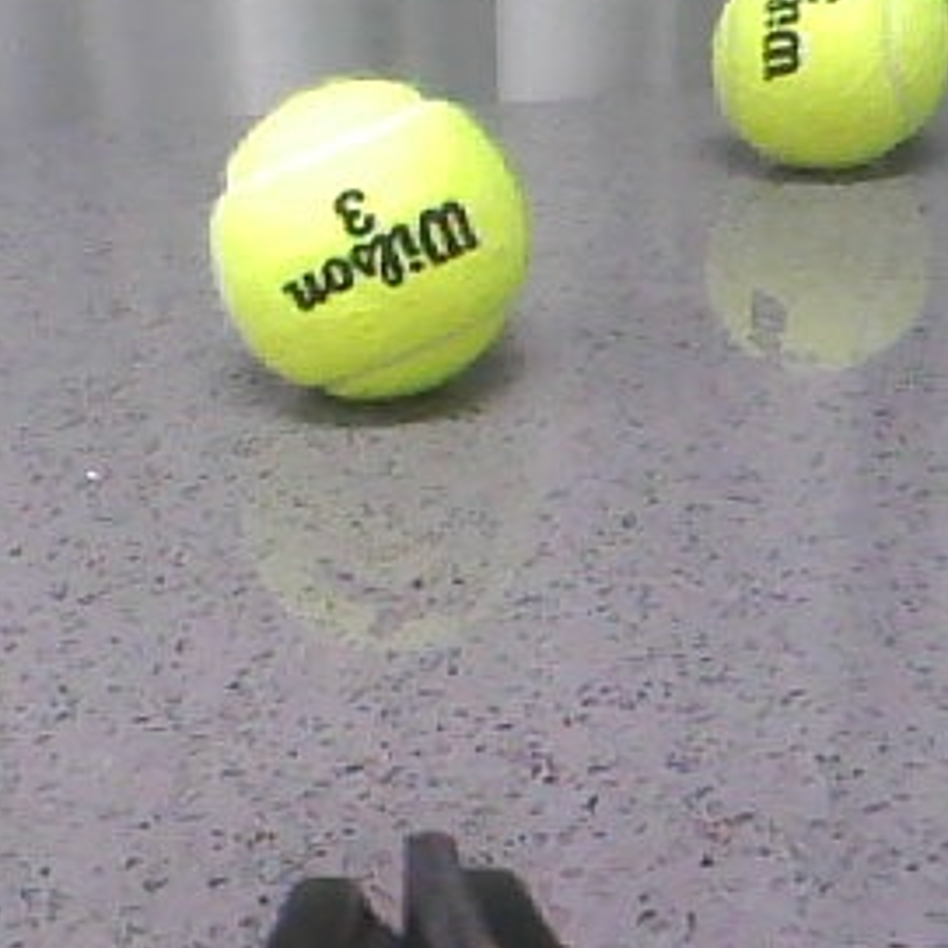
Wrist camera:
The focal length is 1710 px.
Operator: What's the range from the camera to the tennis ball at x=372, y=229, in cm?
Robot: 34.6 centimeters
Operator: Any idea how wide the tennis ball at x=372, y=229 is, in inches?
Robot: 2.6 inches
